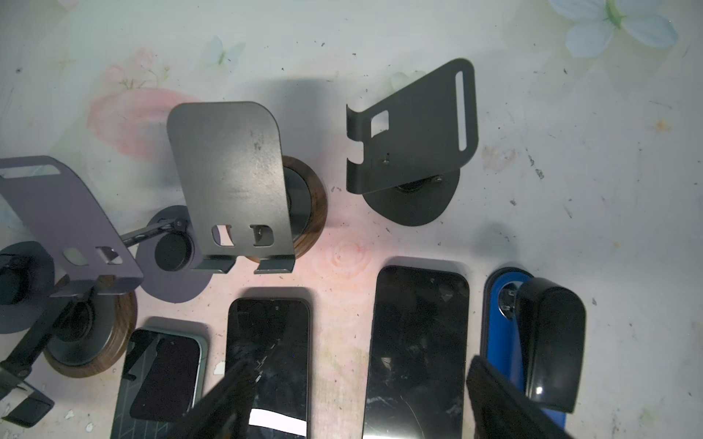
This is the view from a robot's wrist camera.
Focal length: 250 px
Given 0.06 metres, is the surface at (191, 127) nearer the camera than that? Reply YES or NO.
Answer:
NO
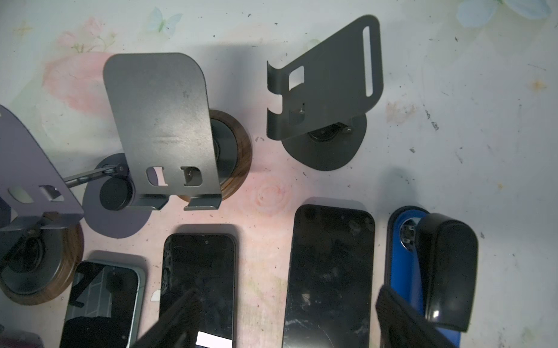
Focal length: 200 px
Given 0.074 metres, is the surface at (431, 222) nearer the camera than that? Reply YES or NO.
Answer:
NO
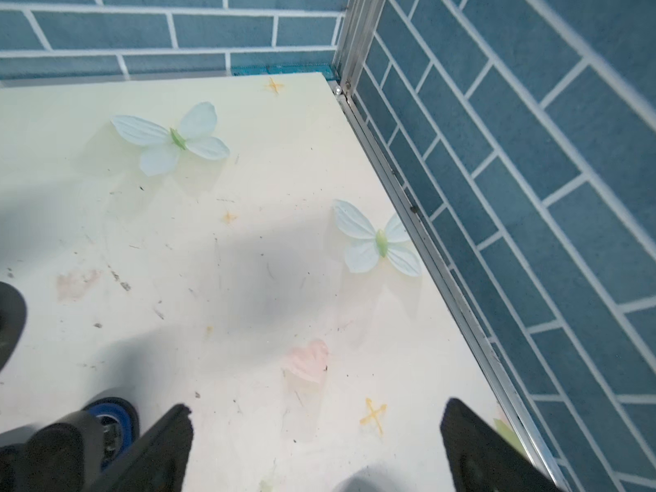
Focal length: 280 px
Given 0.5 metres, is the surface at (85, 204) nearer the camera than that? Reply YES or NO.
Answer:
YES
